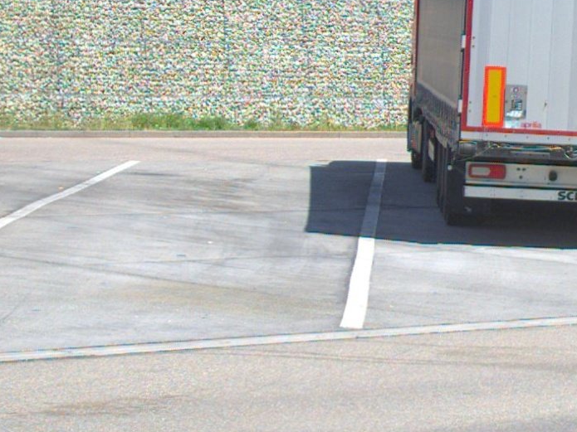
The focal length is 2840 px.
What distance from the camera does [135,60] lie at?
51262 mm

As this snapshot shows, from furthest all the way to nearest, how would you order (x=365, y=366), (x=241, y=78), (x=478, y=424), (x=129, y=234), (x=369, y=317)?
(x=241, y=78), (x=129, y=234), (x=369, y=317), (x=365, y=366), (x=478, y=424)

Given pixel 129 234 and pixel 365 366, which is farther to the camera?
pixel 129 234

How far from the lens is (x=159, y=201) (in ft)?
102

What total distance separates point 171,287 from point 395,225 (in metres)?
7.56

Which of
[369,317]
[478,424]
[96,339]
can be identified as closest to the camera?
[478,424]

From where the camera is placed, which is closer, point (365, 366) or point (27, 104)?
point (365, 366)

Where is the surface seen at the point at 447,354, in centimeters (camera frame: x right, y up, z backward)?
(96, -83, -1712)

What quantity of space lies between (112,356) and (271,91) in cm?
3654

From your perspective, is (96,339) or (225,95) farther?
(225,95)

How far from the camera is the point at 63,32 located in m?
50.2

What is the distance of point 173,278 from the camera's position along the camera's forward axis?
2221 centimetres

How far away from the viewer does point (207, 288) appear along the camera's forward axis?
21606mm

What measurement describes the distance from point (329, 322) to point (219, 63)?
33.5m

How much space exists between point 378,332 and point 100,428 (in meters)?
6.03

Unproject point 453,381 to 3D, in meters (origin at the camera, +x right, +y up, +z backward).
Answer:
(0.89, -0.88, -15.37)

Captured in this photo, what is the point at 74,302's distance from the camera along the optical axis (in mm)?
19971

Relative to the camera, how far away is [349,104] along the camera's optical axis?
5458cm

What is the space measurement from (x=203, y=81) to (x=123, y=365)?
36.1 meters

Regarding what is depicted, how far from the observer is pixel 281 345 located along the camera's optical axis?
58.6 feet

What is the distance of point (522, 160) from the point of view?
28.6 metres

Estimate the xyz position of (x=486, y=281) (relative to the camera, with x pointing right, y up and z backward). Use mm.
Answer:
(1596, -526, -22891)

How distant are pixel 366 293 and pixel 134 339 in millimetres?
3905
